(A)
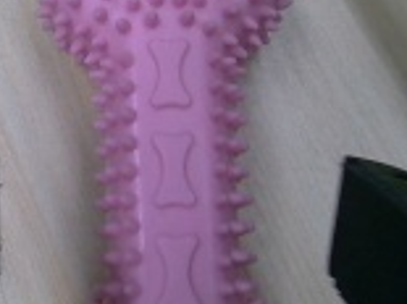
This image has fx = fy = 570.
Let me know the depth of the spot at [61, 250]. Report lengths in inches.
5.5
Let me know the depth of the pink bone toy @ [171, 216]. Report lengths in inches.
4.6
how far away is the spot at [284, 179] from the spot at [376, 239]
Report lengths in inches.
2.3
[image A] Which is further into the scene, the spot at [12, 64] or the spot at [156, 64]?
spot at [12, 64]
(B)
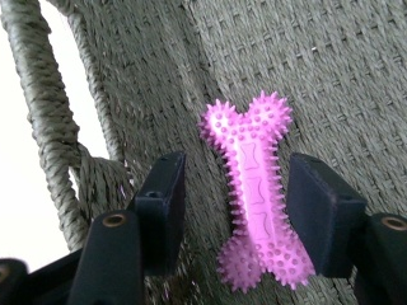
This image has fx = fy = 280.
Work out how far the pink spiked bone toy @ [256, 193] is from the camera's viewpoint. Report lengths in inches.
6.3
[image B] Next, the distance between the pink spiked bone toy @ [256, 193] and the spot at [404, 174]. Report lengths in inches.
4.0
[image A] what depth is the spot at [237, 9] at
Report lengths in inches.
4.9
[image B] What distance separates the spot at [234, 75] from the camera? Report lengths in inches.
7.8
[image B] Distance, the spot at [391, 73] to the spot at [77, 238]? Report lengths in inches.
8.0
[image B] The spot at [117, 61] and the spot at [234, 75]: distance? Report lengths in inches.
3.2
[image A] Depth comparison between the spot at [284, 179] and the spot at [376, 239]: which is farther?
spot at [284, 179]
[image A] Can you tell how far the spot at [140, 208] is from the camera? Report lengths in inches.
4.6
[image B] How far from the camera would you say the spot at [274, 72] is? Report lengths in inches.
7.6
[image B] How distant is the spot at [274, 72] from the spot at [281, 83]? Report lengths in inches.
0.4
